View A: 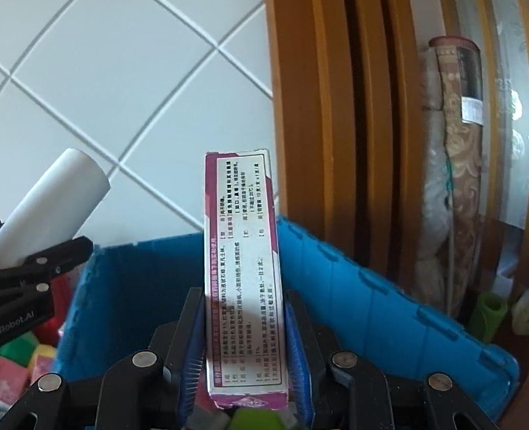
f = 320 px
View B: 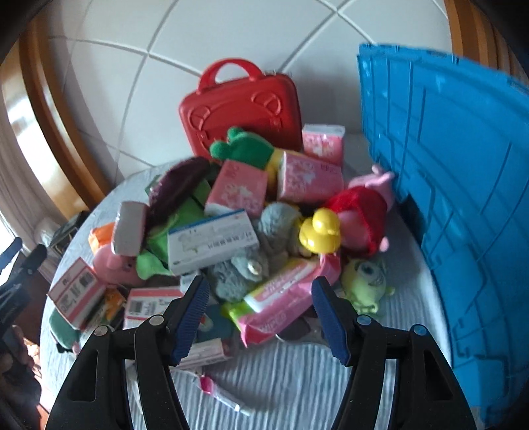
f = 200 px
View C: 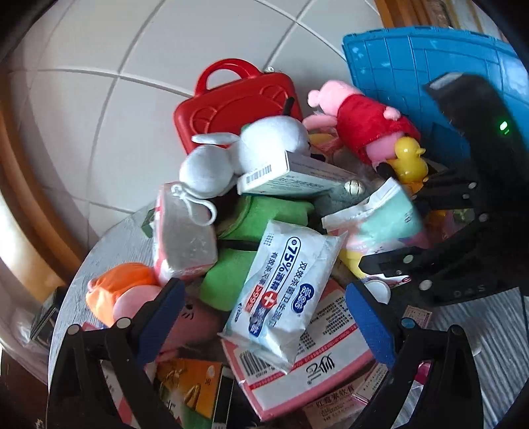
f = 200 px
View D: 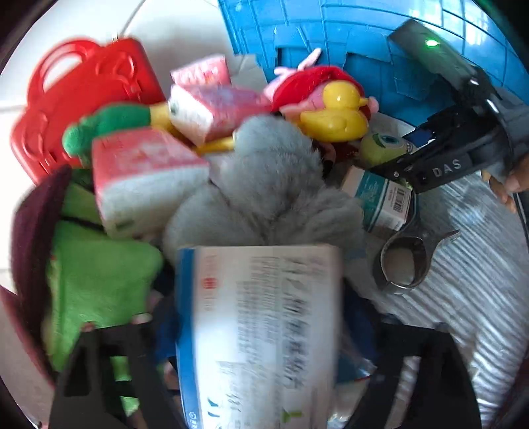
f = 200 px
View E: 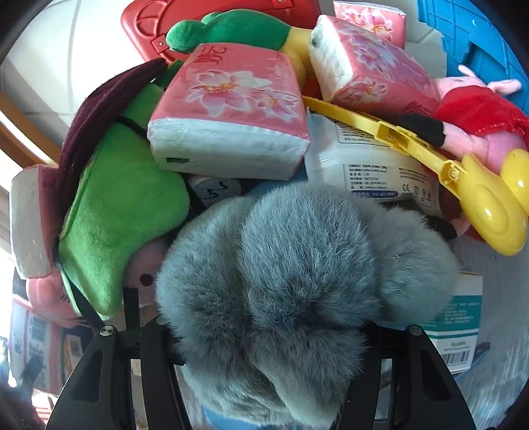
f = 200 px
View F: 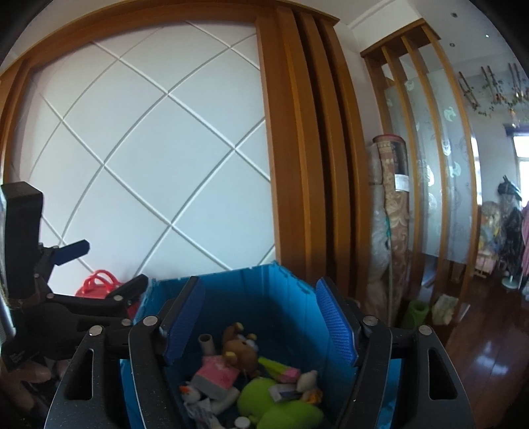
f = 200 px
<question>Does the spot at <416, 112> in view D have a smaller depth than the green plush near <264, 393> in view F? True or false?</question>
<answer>true</answer>
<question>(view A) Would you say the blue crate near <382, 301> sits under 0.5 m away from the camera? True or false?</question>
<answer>true</answer>
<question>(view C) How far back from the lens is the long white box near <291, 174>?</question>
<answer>approximately 0.156 m</answer>
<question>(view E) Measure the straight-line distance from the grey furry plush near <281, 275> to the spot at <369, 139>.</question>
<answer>approximately 0.098 m</answer>
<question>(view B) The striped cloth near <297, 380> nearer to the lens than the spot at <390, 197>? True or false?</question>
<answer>true</answer>
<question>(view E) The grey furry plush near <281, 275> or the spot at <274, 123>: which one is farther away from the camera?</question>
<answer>the spot at <274, 123></answer>
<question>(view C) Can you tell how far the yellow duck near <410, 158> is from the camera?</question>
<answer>approximately 0.168 m</answer>
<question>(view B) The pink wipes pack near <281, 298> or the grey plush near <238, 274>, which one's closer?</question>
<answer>the pink wipes pack</answer>
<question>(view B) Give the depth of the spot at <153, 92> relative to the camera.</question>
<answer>approximately 0.499 m</answer>
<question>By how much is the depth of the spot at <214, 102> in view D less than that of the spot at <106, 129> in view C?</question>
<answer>0.236 m</answer>
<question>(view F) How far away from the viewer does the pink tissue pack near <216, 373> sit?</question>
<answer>approximately 0.392 m</answer>
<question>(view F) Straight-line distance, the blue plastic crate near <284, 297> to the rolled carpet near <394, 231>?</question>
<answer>approximately 0.784 m</answer>
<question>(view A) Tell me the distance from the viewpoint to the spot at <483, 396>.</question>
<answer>approximately 0.213 m</answer>
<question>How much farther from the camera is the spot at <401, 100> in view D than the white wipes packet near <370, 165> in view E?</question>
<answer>0.091 m</answer>
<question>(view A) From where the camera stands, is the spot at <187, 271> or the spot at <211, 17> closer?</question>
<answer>the spot at <187, 271></answer>
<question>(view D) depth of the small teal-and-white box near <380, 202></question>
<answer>approximately 0.133 m</answer>
